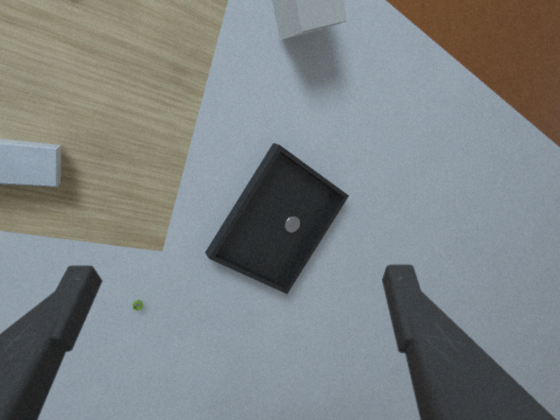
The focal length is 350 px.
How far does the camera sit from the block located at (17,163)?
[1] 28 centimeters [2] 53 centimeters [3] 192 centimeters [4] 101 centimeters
1
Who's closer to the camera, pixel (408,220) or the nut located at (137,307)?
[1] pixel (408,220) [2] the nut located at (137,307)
2
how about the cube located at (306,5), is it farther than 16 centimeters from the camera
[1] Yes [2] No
1
